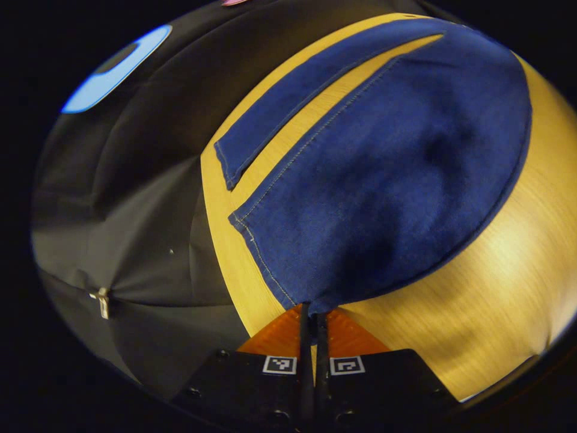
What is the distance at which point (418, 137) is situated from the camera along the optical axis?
4.07 inches

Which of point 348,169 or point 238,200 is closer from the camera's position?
point 348,169

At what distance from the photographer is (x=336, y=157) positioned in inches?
5.95

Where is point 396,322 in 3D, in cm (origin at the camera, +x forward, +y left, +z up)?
(9.1, -6.7, -7.8)

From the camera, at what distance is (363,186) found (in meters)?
0.127

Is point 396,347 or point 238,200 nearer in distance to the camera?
point 396,347

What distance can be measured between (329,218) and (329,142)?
81mm

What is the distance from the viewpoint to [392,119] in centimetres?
12.0

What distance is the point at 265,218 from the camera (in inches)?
7.70

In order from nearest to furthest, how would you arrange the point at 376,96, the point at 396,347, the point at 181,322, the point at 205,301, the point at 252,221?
1. the point at 396,347
2. the point at 376,96
3. the point at 252,221
4. the point at 181,322
5. the point at 205,301

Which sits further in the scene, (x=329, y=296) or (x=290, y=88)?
(x=290, y=88)

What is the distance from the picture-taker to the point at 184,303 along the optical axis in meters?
0.420

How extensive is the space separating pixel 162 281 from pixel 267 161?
467 millimetres

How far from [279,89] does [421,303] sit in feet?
1.266

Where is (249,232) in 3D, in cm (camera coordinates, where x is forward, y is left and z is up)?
(20.8, 4.4, -2.0)

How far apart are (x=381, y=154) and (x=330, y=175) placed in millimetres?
45

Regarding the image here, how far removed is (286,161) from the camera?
0.632 feet

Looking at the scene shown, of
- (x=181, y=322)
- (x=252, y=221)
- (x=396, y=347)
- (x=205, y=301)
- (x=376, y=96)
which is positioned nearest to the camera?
(x=396, y=347)

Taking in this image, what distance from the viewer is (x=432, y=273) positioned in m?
0.086

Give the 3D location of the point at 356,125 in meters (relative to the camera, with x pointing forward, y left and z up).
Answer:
(0.144, -0.056, 0.091)

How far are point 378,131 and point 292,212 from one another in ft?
0.355

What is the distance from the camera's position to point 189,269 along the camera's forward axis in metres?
0.488

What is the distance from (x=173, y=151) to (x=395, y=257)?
0.547m
